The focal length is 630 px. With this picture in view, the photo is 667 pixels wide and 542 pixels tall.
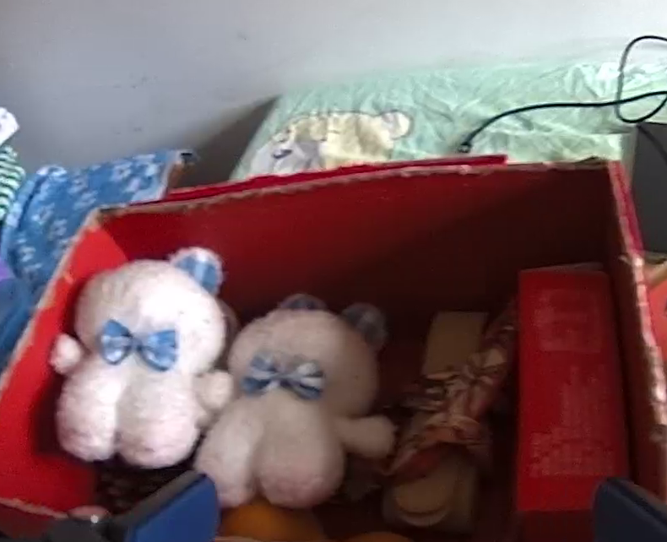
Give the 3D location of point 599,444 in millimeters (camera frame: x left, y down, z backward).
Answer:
(-103, 67, -224)

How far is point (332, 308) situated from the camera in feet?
1.266

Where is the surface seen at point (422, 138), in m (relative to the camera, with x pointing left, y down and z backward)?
(-0.078, -0.120, -0.556)

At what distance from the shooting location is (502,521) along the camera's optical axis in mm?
277

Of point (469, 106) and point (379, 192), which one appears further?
point (469, 106)

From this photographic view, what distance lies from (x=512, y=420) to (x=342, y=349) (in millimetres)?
93

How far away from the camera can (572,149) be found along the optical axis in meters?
0.487

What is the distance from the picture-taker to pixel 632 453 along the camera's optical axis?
21.9 centimetres

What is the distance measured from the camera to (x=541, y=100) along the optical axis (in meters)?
0.557

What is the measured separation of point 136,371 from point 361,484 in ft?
0.410

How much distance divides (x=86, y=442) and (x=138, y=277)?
0.294 feet

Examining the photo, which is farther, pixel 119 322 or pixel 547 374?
pixel 119 322

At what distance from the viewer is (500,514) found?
0.915 ft

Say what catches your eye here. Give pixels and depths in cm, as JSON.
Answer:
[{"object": "red carton", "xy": [569, 393], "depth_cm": 24.4}, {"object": "red cardboard box", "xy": [636, 310], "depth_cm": 21.8}]

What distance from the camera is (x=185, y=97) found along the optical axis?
0.737 meters

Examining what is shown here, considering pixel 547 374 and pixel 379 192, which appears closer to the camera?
pixel 547 374

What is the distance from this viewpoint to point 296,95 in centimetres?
67.9

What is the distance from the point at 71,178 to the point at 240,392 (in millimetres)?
530
